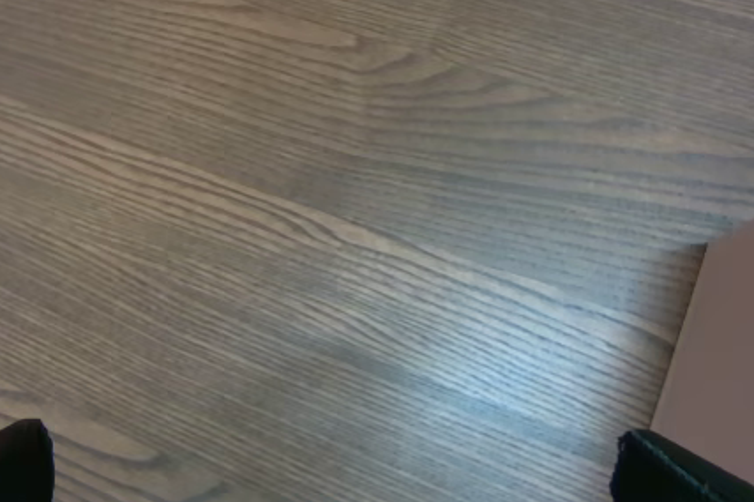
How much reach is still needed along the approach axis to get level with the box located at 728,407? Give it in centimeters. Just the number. 11.5
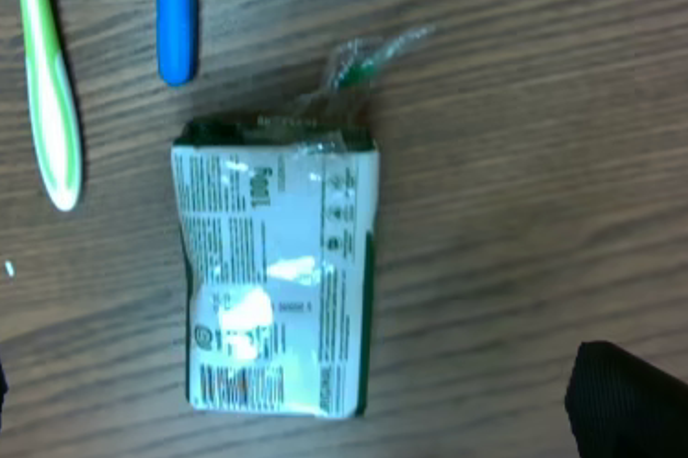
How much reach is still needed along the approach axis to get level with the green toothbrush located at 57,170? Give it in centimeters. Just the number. 9.1
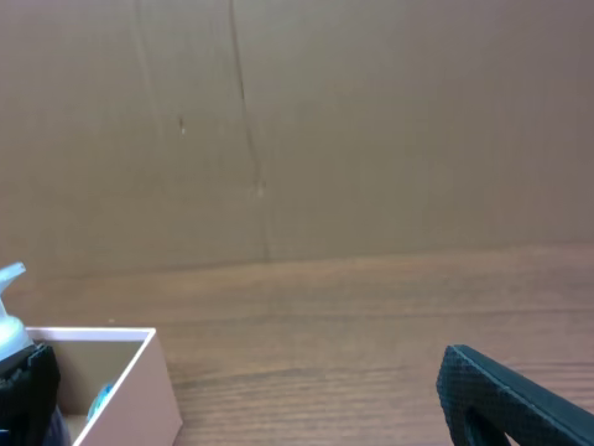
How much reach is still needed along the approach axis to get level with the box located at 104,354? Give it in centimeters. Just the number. 20.6
